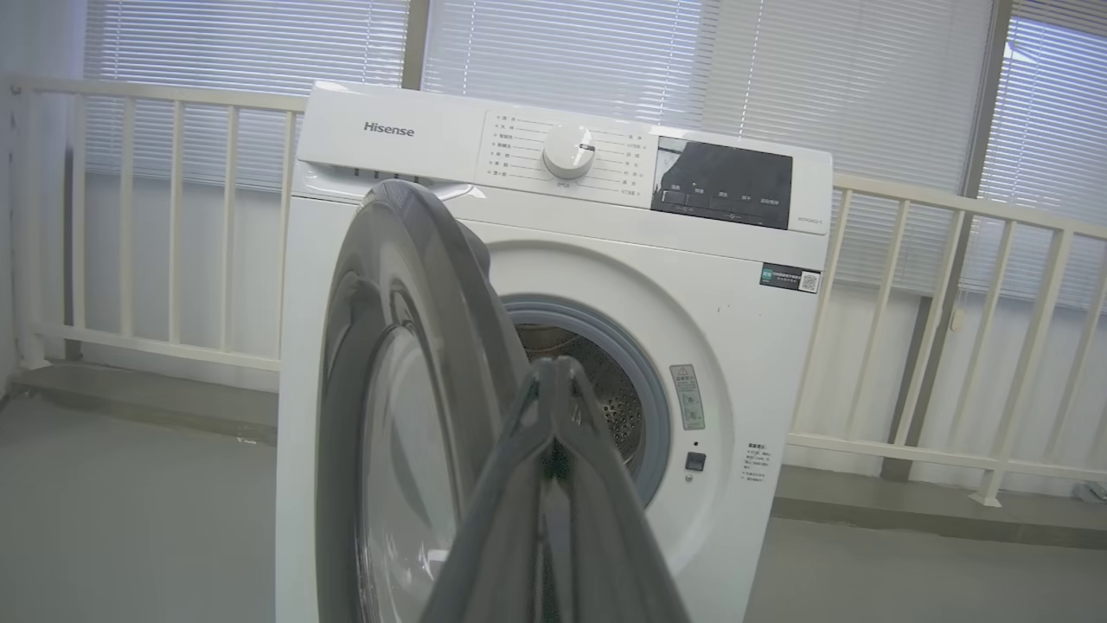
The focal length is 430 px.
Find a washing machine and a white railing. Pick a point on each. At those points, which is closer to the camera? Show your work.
Washing machine: pixel (624, 253), depth ≈ 45.8 cm
White railing: pixel (993, 461), depth ≈ 114.0 cm
Depths: 45.8 < 114.0
Answer: washing machine
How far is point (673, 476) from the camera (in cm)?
50.7
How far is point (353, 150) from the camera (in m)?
0.457
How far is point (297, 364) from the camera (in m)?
0.488
